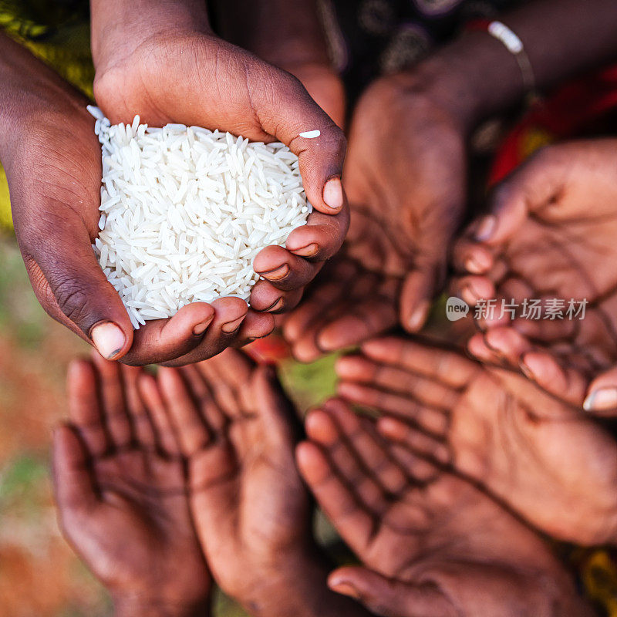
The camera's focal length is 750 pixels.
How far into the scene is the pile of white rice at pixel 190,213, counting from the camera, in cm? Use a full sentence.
The pile of white rice at pixel 190,213 sits 31.8cm from the camera.
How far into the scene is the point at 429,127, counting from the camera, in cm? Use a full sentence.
The point at 429,127 sits 41.9cm from the camera.
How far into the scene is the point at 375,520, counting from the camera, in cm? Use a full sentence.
The point at 375,520 sits 37.7cm from the camera.
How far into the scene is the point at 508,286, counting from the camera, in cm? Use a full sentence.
The point at 508,286 sits 38.5cm from the camera.
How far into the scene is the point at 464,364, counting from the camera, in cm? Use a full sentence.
The point at 464,364 sits 39.7cm from the camera.
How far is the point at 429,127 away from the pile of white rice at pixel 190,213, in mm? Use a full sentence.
A string stretched from the point at 429,127 to the pile of white rice at pixel 190,213 would measure 167mm.
